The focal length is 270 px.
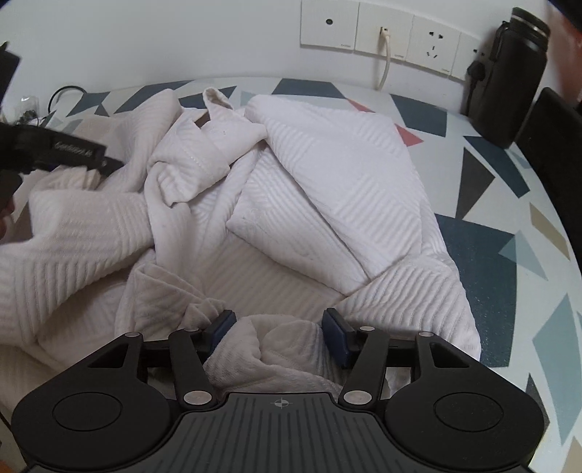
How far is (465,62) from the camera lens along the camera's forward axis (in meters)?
0.300

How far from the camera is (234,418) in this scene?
5.1 centimetres

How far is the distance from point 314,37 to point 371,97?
5.56 inches

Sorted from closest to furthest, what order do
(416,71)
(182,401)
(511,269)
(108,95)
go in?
(182,401)
(511,269)
(416,71)
(108,95)

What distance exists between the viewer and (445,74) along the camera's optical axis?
33.3 centimetres

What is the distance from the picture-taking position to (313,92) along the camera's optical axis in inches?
14.38

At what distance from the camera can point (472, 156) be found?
0.969 feet

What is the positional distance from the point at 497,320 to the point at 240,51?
0.528 m

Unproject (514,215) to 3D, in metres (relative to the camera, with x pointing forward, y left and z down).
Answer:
(0.238, -0.269, -0.046)

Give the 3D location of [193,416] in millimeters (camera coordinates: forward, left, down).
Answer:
(50, 21, 36)

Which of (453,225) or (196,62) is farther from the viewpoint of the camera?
(196,62)

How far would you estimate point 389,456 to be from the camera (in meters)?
0.039

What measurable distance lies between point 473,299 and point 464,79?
1.324 ft

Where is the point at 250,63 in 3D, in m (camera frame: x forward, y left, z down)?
(0.396, 0.069, -0.341)

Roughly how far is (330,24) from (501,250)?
405 millimetres

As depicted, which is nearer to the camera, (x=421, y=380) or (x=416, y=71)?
(x=421, y=380)

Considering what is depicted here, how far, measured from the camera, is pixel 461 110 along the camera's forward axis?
14.86 inches

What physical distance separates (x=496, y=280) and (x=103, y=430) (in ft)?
0.897

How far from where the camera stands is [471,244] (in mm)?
212

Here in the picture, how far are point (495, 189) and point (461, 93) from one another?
0.761 feet

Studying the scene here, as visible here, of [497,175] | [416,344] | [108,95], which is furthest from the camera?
[108,95]

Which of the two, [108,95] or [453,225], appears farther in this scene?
[108,95]

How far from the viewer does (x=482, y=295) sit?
0.184 m
